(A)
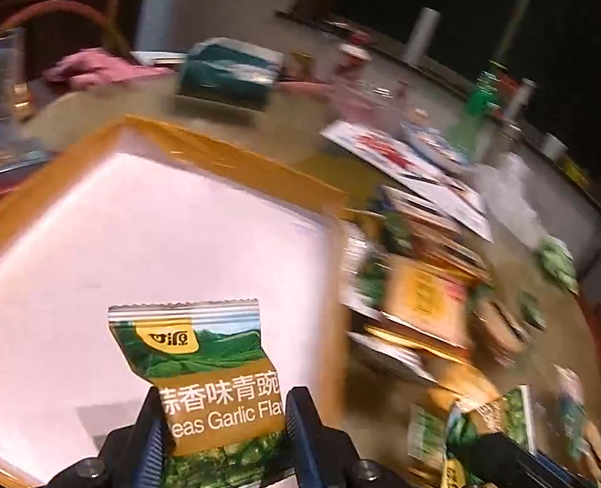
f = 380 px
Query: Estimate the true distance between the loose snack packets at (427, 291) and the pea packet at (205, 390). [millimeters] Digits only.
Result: 241
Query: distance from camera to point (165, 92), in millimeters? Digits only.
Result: 586
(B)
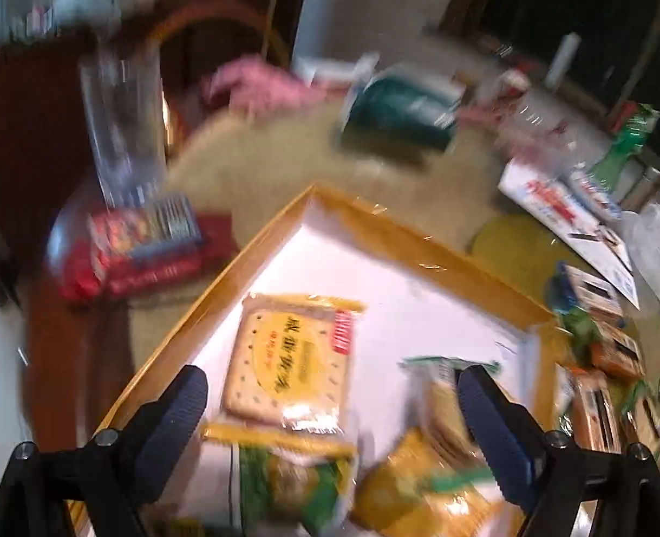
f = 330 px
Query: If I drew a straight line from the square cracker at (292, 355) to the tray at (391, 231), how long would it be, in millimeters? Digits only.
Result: 123
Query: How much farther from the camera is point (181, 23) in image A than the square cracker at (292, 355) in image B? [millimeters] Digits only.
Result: 1457
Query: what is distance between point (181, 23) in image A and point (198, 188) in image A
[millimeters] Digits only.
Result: 1756
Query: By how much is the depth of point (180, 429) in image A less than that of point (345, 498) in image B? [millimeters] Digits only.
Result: 55
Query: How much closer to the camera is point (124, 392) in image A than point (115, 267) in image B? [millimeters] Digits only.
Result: 45
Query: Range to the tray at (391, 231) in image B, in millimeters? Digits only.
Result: 248
